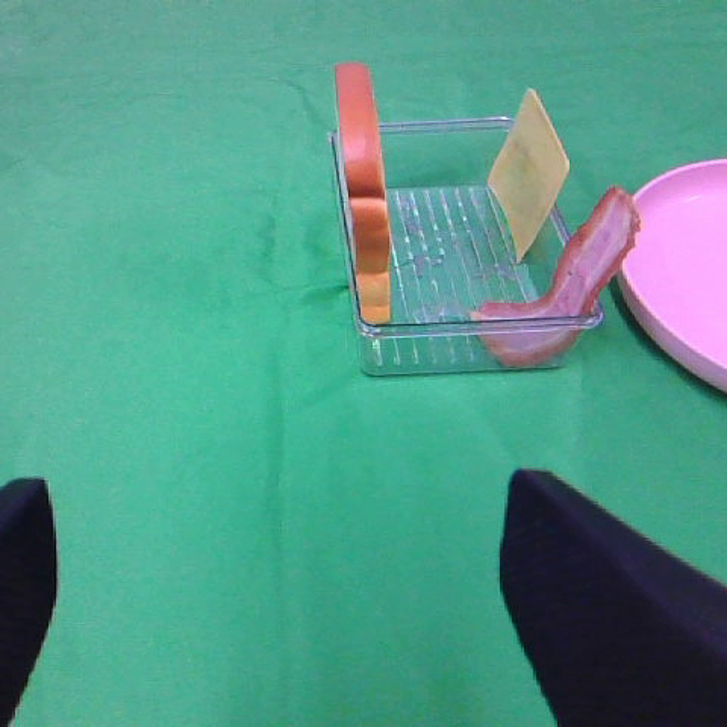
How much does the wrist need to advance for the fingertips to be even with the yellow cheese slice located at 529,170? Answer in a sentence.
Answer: The forward distance from the fingertips along the tool axis to the yellow cheese slice located at 529,170 is 38.4 centimeters.
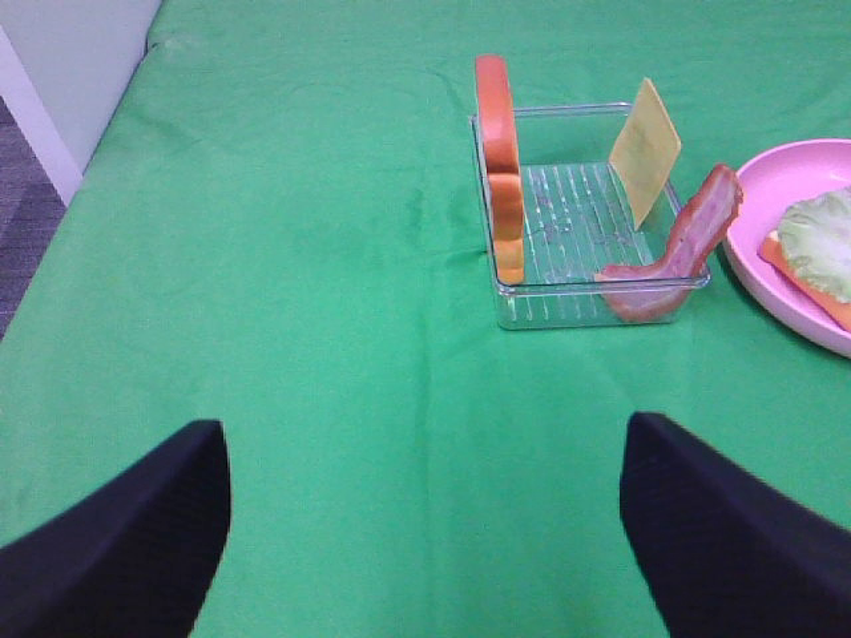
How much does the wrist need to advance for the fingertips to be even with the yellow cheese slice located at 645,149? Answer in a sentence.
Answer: The forward distance from the fingertips along the tool axis to the yellow cheese slice located at 645,149 is 38.4 centimeters.
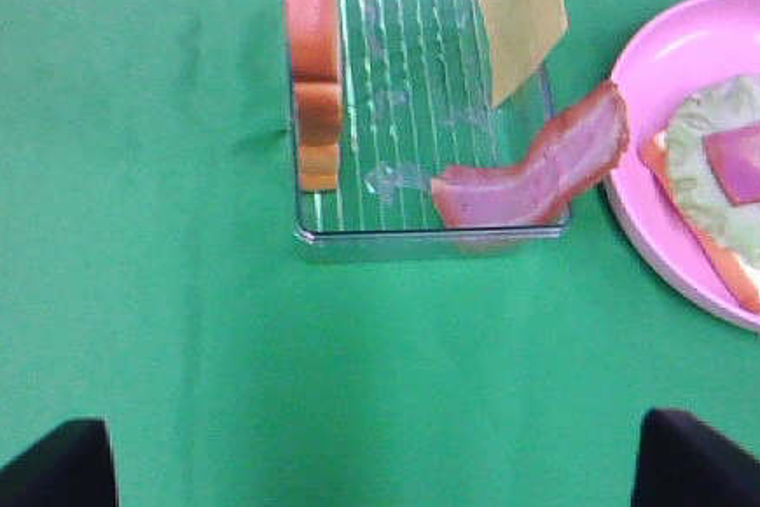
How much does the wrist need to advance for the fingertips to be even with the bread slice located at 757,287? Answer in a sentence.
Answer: The forward distance from the fingertips along the tool axis to the bread slice located at 757,287 is 30.1 centimeters.
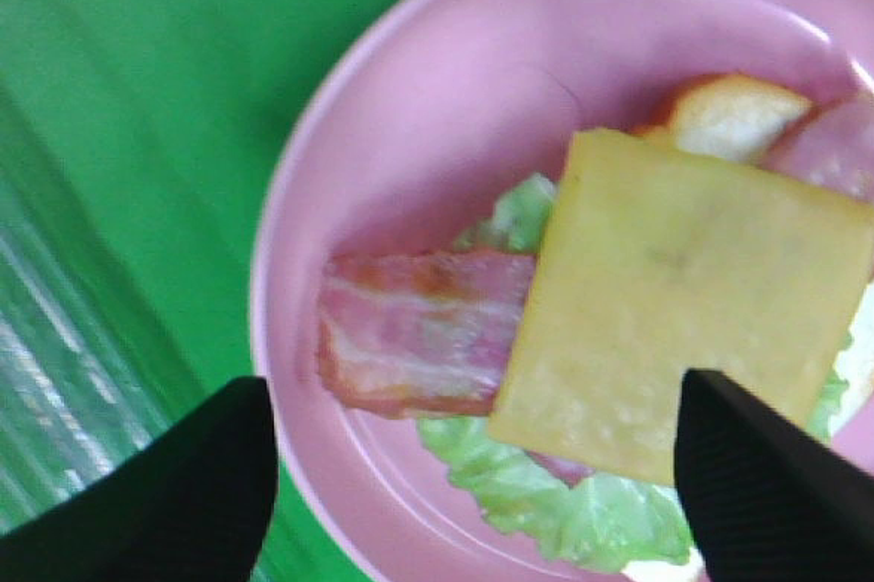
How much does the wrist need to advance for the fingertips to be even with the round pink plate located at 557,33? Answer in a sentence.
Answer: The forward distance from the fingertips along the tool axis to the round pink plate located at 557,33 is 9.9 centimeters.
